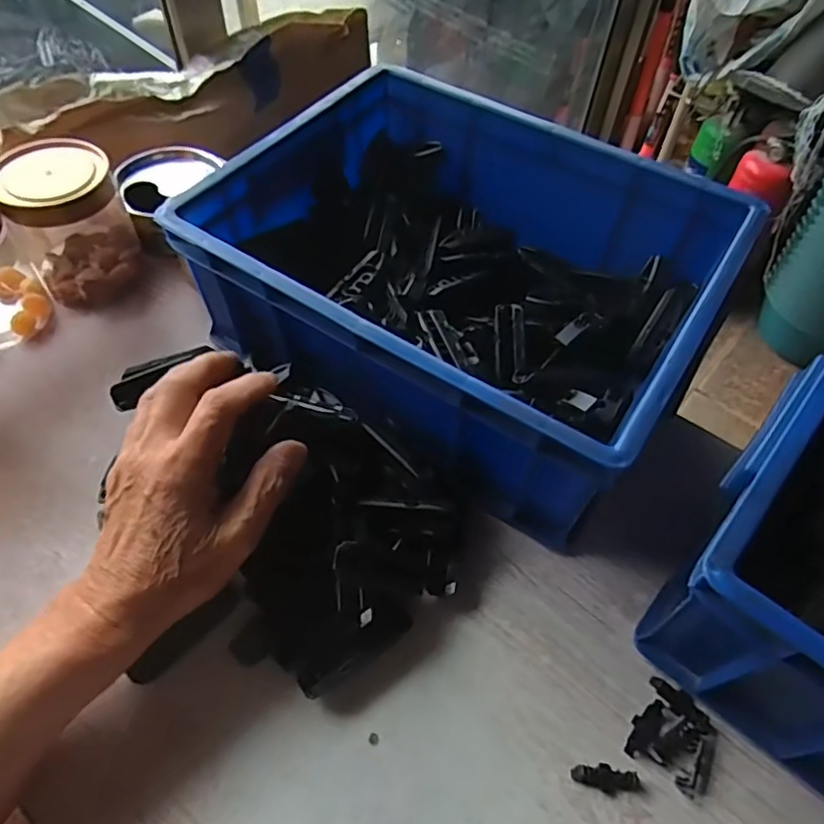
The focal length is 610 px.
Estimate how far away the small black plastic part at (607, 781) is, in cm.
33.2
